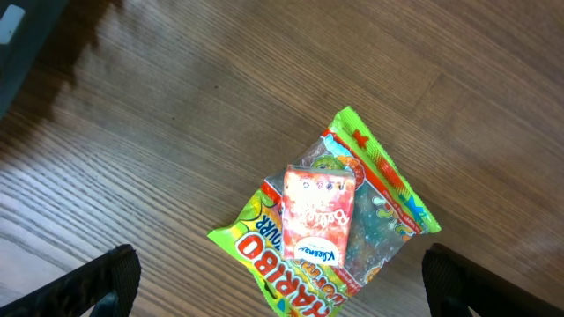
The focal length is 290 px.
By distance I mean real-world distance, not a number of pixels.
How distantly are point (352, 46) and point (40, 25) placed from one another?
0.26 m

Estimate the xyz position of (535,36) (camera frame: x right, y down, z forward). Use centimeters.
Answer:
(22.9, -11.1, 25.7)

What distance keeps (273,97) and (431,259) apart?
0.19m

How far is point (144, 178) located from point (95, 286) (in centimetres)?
19.3

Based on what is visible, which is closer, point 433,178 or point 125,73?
point 125,73

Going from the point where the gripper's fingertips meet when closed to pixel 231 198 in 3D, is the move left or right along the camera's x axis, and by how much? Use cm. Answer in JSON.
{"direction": "left", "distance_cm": 4.6}

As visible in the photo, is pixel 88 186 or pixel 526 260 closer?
pixel 88 186

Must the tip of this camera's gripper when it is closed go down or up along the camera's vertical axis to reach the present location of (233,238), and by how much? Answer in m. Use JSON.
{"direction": "down", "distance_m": 0.032}

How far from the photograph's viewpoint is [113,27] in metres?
0.23

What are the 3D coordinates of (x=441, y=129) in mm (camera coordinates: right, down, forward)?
(147, -28, 264)

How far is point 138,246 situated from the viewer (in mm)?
261

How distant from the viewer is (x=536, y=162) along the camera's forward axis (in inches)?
10.86

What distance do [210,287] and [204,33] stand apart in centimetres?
23.0

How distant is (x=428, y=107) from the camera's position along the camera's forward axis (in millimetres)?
260

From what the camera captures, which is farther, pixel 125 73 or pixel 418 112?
pixel 418 112

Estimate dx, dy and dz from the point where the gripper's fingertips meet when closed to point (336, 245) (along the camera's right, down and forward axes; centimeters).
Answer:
(4.0, 3.0, 11.7)

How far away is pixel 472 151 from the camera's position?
0.885ft

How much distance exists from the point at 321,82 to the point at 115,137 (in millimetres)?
184

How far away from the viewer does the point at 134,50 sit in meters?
0.23

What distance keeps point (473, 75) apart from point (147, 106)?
29.2 centimetres

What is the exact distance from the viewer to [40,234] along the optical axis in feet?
0.83

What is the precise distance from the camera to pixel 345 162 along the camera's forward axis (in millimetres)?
231

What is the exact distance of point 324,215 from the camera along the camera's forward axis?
0.21 meters

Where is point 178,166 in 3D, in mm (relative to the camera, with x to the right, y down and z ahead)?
(-93, 7, 252)

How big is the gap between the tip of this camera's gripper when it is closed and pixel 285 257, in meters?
0.14
